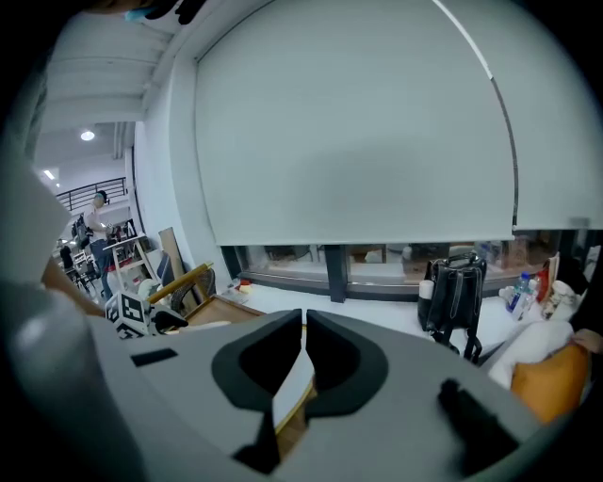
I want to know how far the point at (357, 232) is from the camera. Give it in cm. 55.6 cm
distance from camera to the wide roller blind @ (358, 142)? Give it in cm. 44.4 cm
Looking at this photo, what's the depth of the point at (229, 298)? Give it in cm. 95.7 cm
